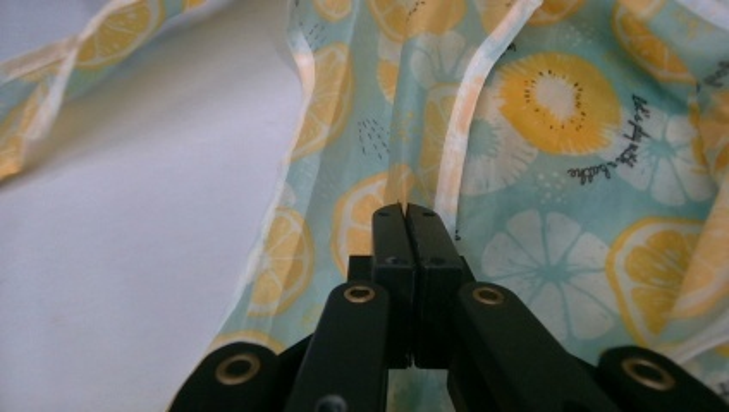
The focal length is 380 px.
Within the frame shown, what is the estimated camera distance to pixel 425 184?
0.361 ft

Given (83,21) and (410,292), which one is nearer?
(410,292)

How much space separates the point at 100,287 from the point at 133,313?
0.017 meters

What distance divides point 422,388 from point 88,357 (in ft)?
0.363

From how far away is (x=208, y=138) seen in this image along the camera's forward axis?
0.152 metres

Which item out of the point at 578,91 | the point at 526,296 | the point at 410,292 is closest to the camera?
the point at 410,292

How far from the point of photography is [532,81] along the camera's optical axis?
12.6cm

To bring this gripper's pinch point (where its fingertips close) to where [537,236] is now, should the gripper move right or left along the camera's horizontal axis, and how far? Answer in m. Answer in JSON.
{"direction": "right", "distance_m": 0.038}

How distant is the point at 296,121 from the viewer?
0.464 feet

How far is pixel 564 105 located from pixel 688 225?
1.92 inches

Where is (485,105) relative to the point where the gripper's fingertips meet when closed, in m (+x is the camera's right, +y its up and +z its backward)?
(0.031, 0.040, -0.010)

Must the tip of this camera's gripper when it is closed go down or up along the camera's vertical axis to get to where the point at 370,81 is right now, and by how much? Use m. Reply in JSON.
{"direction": "up", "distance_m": 0.051}

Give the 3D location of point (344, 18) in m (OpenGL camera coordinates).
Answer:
(-0.007, 0.072, -0.143)

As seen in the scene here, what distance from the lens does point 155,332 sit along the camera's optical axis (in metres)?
0.123

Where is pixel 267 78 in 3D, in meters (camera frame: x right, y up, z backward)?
(-0.042, 0.055, -0.161)

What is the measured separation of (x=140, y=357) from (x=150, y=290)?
0.071 ft

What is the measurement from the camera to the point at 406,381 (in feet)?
0.275

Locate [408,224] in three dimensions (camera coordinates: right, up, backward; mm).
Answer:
(11, -5, -95)

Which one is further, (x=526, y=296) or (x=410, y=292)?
(x=526, y=296)

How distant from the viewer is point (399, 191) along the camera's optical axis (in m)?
0.108

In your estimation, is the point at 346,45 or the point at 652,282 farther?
the point at 346,45

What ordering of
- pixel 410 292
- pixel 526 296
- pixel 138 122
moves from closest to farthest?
pixel 410 292, pixel 526 296, pixel 138 122

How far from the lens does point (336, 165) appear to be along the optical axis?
0.389 ft

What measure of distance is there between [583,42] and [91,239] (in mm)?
192

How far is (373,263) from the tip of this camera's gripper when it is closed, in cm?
3.8

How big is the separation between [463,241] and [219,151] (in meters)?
0.101

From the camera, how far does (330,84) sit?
0.425 ft
